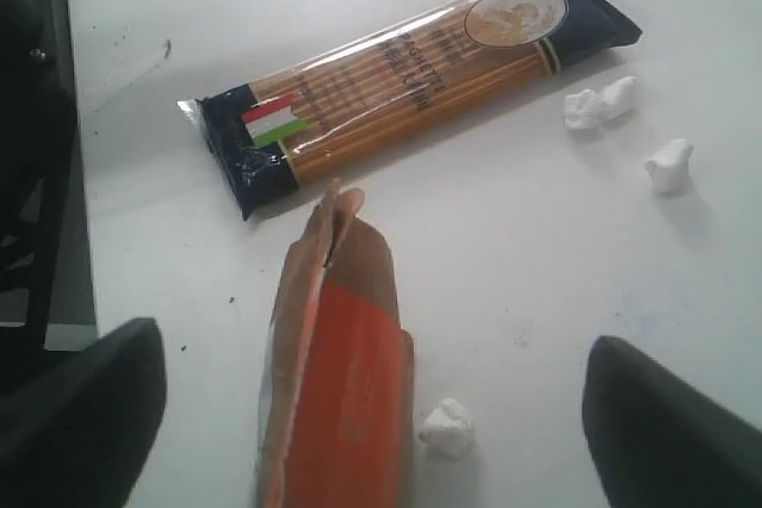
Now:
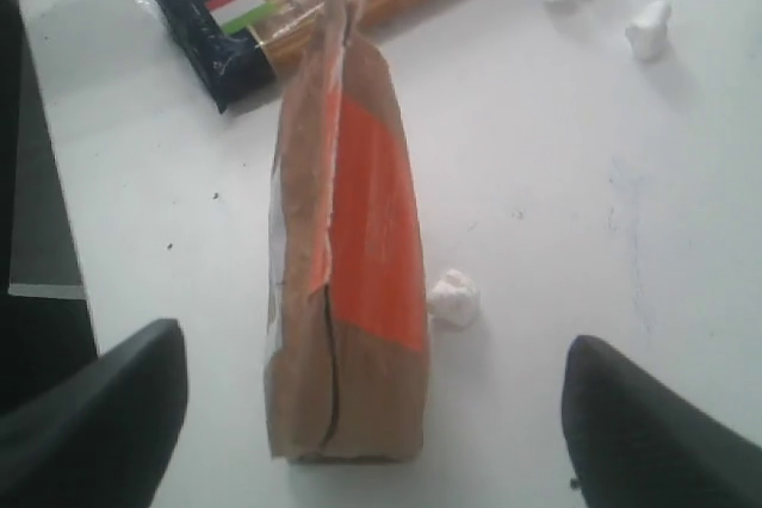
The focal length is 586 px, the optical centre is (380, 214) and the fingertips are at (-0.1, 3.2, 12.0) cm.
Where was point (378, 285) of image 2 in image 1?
[349, 469]
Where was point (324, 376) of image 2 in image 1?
out of view
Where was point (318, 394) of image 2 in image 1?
out of view
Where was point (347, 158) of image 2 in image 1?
[328, 348]
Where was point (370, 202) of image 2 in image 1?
[347, 385]
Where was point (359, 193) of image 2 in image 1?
[337, 380]
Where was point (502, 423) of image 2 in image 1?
out of view
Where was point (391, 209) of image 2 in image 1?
[372, 384]
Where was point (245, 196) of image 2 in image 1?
[258, 304]
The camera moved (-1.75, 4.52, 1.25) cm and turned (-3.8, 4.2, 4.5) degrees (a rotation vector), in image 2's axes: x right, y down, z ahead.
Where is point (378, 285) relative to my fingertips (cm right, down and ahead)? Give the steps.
Same point in image 1: (349, 469)
Lens distortion: small
Without the rotation = (349, 469) rotated by (3.8, -4.2, -4.5) degrees = (325, 428)
Parallax in y = 428 - 285 = 143 px
Pixels from centre = 428 - 214 = 214 px
Depth = (focal length * move down - pixels from centre * move ahead) / parallax = (586 * 4.52 - 214 * 1.25) / 143 = (2648.72 - 267.5) / 143 = 2381.22 / 143 = 16.7 cm
Right of the camera = (x - centre x) * depth / focal length = (378 - 380) * 16.7 / 586 = -0.1 cm
Down from the camera = (y - centre y) * depth / focal length = (285 - 214) * 16.7 / 586 = 2.0 cm
From the fingertips = (right, down, depth) - fingertips = (-0.1, 2.0, 16.7) - (-0.1, 3.2, 12.0) = (0.0, -1.2, 4.7) cm
Would the fingertips close on that exact spot? no
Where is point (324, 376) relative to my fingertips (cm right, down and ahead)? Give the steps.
Same point in image 1: out of view, so can't triangulate
Depth ≈ 15.9 cm
Right of the camera = (x - centre x) * depth / focal length = (324 - 380) * 15.9 / 586 = -1.5 cm
Down from the camera = (y - centre y) * depth / focal length = (376 - 214) * 15.9 / 586 = 4.4 cm
From the fingertips = (right, down, depth) - fingertips = (-1.5, 4.4, 15.9) - (-0.1, 3.2, 12.0) = (-1.4, 1.2, 3.9) cm
Would the fingertips close on that exact spot? no
